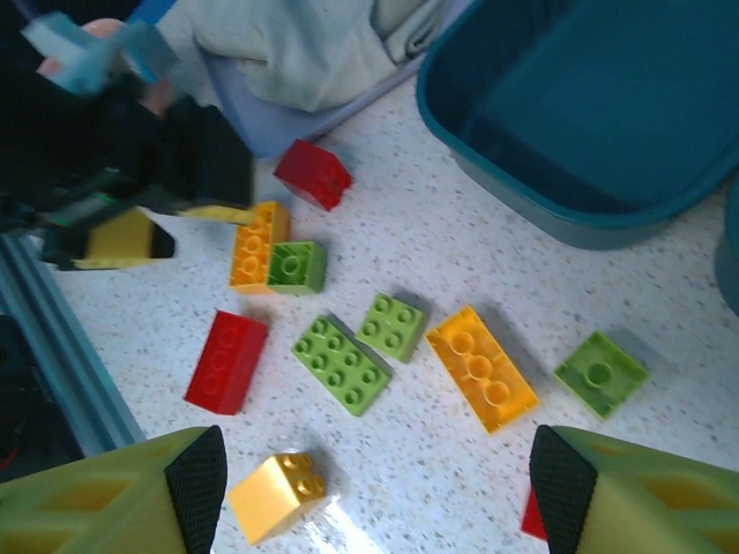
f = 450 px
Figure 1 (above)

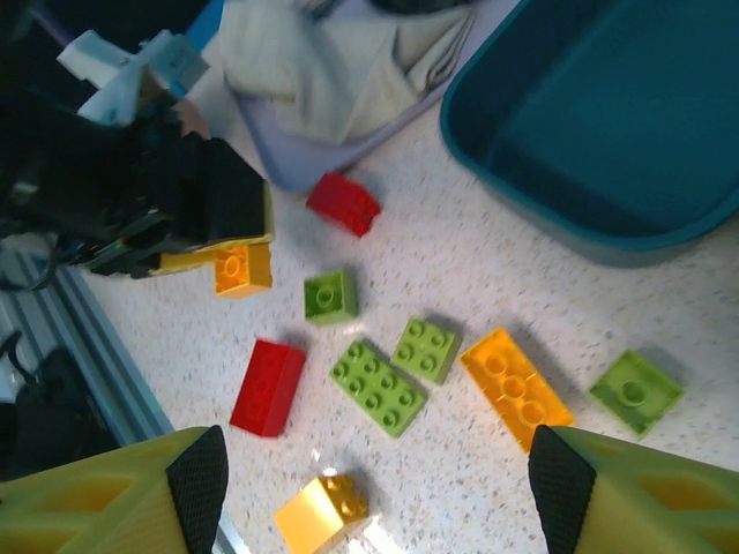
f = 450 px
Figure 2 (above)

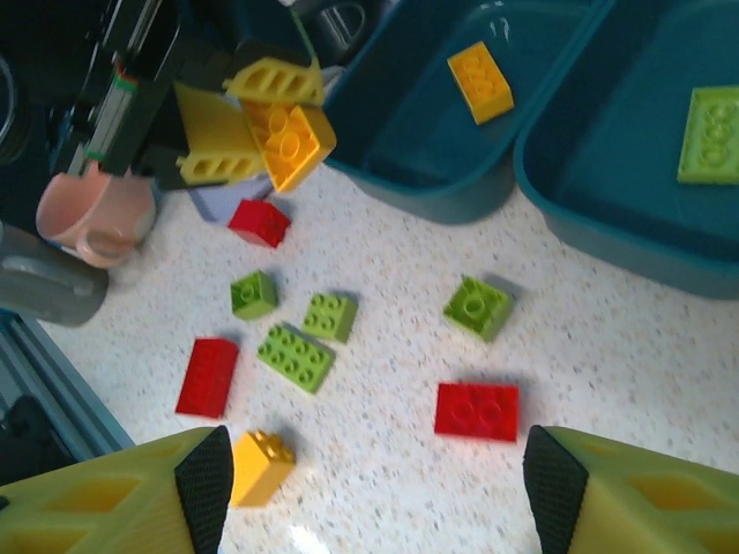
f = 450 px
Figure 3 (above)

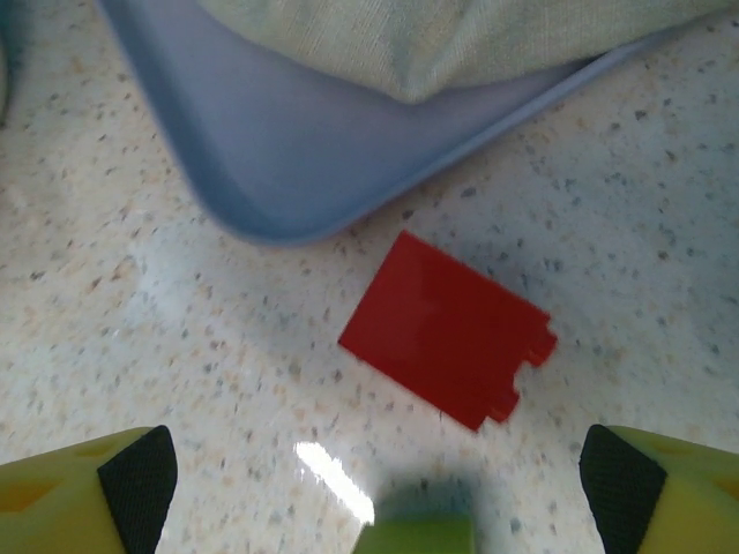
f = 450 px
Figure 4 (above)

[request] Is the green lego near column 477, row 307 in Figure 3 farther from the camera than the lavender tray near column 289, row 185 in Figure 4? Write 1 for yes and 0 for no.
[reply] 1
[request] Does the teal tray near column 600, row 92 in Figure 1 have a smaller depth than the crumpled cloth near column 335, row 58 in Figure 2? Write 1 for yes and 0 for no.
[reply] 1
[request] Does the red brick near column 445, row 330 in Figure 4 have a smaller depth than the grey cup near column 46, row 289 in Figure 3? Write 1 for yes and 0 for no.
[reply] 1
